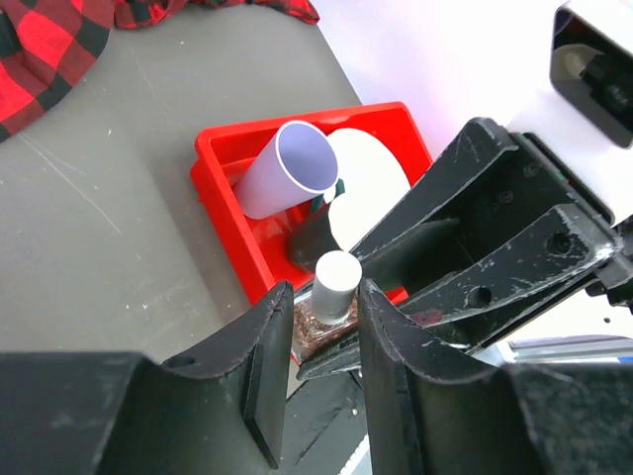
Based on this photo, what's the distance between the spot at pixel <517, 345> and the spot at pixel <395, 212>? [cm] 75.7
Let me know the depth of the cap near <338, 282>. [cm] 13.2
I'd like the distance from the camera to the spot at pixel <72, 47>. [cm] 38.1
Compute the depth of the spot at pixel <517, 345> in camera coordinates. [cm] 78.7
